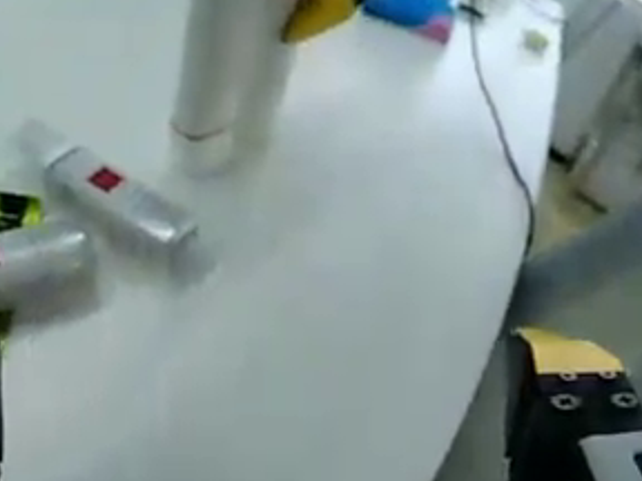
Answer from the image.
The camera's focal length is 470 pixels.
| d_depth(the point at (578, 263), the point at (286, 453)) | 10 centimeters |
| depth separation the pale bottle at (266, 76) to the point at (493, 232) | 6 centimeters |
| measured depth of the tall white tube at (208, 27) | 21 centimeters |
| the point at (582, 132) range from camera | 194 centimeters |
